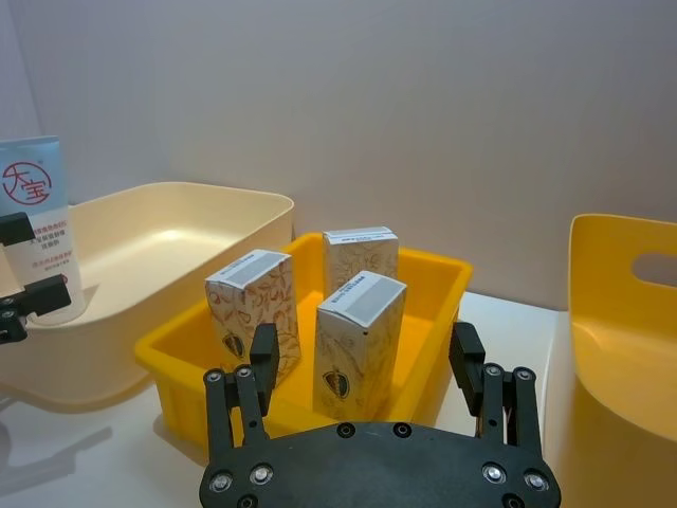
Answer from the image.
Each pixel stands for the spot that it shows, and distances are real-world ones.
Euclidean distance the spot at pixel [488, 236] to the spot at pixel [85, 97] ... 63.6 centimetres
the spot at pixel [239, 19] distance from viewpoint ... 48.6 centimetres
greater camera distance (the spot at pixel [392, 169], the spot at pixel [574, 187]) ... the spot at pixel [392, 169]
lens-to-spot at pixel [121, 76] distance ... 59.9 centimetres
